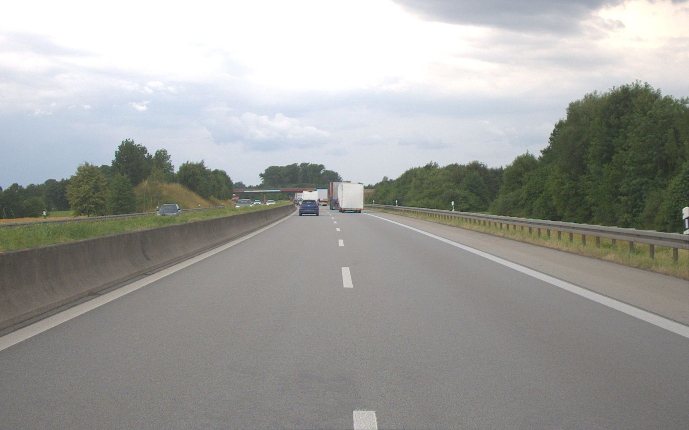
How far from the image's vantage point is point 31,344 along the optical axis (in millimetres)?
12648

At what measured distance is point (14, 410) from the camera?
28.6 feet

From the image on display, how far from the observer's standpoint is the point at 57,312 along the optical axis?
52.2 feet

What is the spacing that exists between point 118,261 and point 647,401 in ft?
44.6

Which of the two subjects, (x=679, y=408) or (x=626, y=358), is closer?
(x=679, y=408)

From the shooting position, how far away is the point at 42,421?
27.1 ft

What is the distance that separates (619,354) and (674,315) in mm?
4198

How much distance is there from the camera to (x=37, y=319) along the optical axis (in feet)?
49.0

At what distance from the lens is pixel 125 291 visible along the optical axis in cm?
1929

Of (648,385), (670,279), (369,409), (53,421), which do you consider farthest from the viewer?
(670,279)

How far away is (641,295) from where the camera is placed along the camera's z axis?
746 inches

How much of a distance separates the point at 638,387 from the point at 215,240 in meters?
26.9

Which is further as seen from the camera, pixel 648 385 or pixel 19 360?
pixel 19 360

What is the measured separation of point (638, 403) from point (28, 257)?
888cm

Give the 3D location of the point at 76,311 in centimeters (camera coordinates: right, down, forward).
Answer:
(-347, 131, 1606)

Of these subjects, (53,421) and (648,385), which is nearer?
(53,421)

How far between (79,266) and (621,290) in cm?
858

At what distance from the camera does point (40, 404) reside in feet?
29.6

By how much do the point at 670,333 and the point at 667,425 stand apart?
5.74 metres

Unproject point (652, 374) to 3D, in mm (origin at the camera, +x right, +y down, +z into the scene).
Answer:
(2683, 1406, 10626)

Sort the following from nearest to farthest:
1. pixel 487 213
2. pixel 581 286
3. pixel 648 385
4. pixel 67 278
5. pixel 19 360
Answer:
pixel 648 385
pixel 19 360
pixel 67 278
pixel 581 286
pixel 487 213

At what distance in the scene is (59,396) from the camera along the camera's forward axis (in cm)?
934

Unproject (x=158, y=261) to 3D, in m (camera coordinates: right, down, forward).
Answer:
(-3.75, 1.03, 25.06)
